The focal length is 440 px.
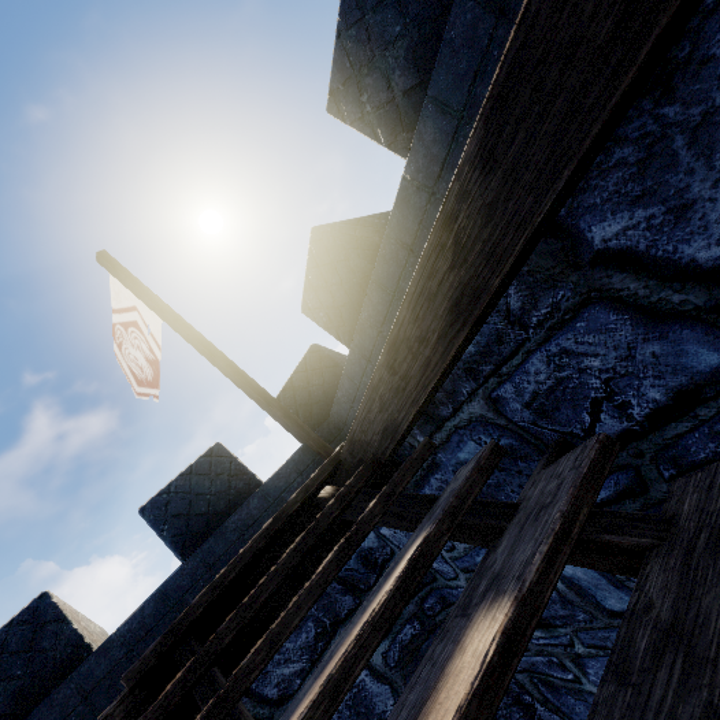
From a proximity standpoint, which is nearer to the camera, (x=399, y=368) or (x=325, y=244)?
(x=399, y=368)

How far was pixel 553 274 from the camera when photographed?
138cm

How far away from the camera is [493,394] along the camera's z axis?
6.03 feet

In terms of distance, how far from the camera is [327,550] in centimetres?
228

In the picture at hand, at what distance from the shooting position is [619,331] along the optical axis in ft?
4.46

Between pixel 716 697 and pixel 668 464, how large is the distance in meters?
0.99

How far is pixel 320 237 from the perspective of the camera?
458cm

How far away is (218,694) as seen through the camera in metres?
1.24

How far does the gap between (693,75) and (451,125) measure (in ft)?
6.76

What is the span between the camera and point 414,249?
356 centimetres

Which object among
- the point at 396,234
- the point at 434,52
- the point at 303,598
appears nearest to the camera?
the point at 303,598

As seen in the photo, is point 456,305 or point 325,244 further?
point 325,244

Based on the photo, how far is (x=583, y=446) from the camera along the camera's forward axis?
1310 millimetres

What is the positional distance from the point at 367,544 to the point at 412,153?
10.2 feet

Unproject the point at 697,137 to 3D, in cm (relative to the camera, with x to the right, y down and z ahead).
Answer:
(72, -48, 101)

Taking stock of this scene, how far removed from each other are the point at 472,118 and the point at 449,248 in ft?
6.54

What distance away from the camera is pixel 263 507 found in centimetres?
542

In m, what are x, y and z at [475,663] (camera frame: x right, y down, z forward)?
(0.24, 0.63, 0.90)

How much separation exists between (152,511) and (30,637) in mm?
1688

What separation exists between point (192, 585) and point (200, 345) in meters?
3.28

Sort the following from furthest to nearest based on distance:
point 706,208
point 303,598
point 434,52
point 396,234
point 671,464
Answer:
point 396,234 → point 434,52 → point 671,464 → point 303,598 → point 706,208

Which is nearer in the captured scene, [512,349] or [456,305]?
[456,305]

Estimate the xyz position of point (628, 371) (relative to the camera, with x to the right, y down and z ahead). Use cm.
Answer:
(83, 4, 142)
